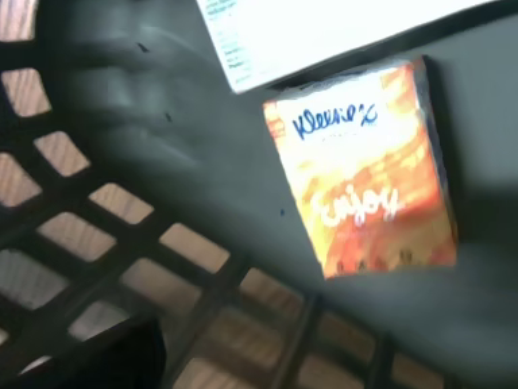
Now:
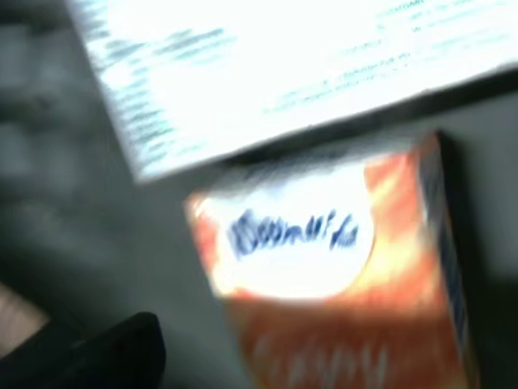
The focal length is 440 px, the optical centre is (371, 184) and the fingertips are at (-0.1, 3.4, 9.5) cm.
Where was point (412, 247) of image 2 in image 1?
[411, 124]
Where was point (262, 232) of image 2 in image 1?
[318, 118]
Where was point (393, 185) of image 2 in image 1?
[398, 85]
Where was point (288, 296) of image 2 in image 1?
[333, 160]
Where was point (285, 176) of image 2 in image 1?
[329, 84]
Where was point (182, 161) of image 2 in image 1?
[261, 80]
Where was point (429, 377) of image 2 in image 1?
[423, 210]
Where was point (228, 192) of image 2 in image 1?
[292, 97]
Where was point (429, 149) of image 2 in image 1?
[419, 64]
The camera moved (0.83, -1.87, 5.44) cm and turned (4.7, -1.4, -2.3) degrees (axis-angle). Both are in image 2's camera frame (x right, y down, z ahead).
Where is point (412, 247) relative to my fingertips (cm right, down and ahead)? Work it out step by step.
Same point in image 1: (411, 124)
Lens distortion: small
With the camera's turn undone = (411, 124) rotated by (-4.7, 1.4, 2.3) degrees = (423, 162)
Disparity in y = 162 − 247 = -85 px
Pixels from centre = 162 − 184 = -22 px
Depth = (focal length × move down − pixels from centre × move ahead) / disparity = (440 × (-1.87) − (-22) × 5.44) / (-85) = (-822.8 − (-119.68)) / (-85) = -703.12 / (-85) = 8.3 cm
Right of the camera = (x − centre x) × depth / focal length = (412 − 371) × 8.3 / 440 = 0.8 cm
Down from the camera = (y − centre y) × depth / focal length = (247 − 184) × 8.3 / 440 = 1.2 cm
From the fingertips = (right, down, depth) − fingertips = (0.8, 1.2, 8.3) − (-0.1, 3.4, 9.5) = (0.9, -2.2, -1.2) cm
If I closed now, would that point be between the fingertips? no
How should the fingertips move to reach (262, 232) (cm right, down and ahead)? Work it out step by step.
Same point in image 1: (318, 118)
Lens distortion: small
With the camera's turn undone = (318, 118) rotated by (-4.7, 1.4, 2.3) degrees = (331, 153)
Disparity in y = 153 − 232 = -79 px
Pixels from centre = 153 − 184 = -31 px
Depth = (focal length × move down − pixels from centre × move ahead) / disparity = (440 × (-1.87) − (-31) × 5.44) / (-79) = (-822.8 − (-168.64)) / (-79) = -654.16 / (-79) = 8.3 cm
Right of the camera = (x − centre x) × depth / focal length = (262 − 371) × 8.3 / 440 = -2.1 cm
Down from the camera = (y − centre y) × depth / focal length = (232 − 184) × 8.3 / 440 = 0.9 cm
From the fingertips = (right, down, depth) − fingertips = (-2.1, 0.9, 8.3) − (-0.1, 3.4, 9.5) = (-2.0, -2.5, -1.2) cm
If I closed now, would that point be between the fingertips? no
